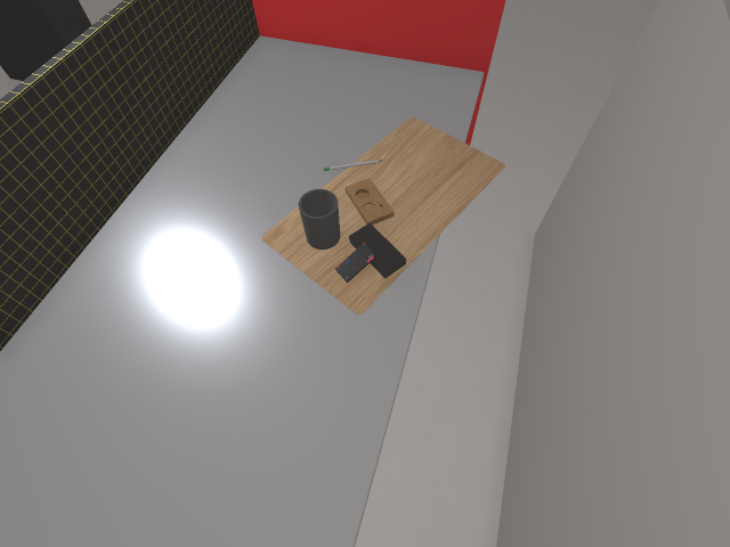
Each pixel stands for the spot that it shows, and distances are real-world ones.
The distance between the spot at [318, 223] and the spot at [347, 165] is 25.5 cm.
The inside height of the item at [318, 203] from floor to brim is 9.7 cm.
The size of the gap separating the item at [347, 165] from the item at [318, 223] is 15.4 cm.
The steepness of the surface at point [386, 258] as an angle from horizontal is 0°.
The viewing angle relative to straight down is 32°.
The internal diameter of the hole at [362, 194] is 3.1 cm.
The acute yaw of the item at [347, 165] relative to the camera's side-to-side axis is 11°.
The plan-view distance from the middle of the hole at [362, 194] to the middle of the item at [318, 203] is 13.2 cm.
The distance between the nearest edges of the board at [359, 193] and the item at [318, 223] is 5.9 cm.
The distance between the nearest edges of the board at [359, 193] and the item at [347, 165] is 5.5 cm.
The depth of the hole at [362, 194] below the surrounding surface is 1.1 cm.
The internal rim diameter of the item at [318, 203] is 6.6 cm.
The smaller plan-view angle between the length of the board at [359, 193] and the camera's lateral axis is 63°.
